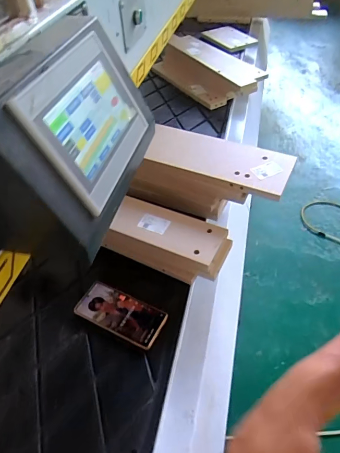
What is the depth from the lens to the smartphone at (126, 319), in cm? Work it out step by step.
Opposite edges: (84, 294), (159, 334)
True span parallel to the image plane ~ 15.5 cm
Apparent span = sqrt((159 - 84)**2 + (334 - 294)**2) = 85 px
Focal length ~ 360 px
Distance from the camera = focal length * true span / apparent span = 360 * 15.5 / 85 = 65.6 cm
